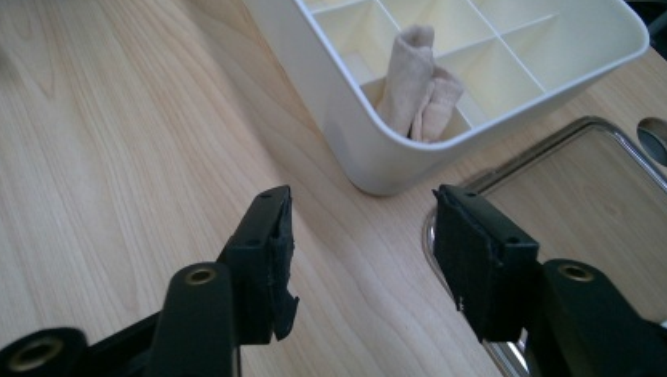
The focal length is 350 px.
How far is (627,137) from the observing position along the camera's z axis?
274mm

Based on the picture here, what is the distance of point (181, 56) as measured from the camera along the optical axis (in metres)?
0.239

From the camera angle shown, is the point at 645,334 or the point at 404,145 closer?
the point at 645,334

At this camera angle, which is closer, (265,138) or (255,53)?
(265,138)

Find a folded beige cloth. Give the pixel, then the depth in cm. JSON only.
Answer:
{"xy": [416, 84], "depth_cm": 17.1}

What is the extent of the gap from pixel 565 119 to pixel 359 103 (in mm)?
211

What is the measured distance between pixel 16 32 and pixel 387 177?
0.837ft

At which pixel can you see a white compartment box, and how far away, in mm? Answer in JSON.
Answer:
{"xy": [380, 156], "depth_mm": 171}

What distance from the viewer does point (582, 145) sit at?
0.266 metres

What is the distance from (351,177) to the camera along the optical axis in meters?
0.215

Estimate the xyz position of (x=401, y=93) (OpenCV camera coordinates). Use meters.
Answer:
(0.034, -0.048, 0.176)

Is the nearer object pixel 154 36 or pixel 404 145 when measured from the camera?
pixel 404 145

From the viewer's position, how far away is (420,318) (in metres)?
0.198

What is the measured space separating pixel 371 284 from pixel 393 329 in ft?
0.088

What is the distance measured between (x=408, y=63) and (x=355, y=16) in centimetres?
8.1

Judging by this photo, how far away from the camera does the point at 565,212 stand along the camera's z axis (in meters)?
0.241

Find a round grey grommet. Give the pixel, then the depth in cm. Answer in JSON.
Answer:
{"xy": [658, 141], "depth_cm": 29.7}

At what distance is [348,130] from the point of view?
184 mm

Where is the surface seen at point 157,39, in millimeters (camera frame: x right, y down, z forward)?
(-122, -104, 241)

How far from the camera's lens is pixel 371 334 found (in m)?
0.191
